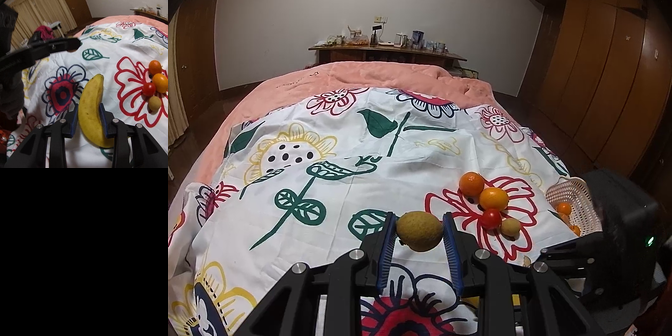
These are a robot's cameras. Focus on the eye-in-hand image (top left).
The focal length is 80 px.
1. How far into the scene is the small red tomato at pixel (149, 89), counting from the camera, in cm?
~11.1 cm.
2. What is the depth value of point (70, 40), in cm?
~9.4 cm.
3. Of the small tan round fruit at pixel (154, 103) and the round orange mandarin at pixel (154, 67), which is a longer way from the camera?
The round orange mandarin.
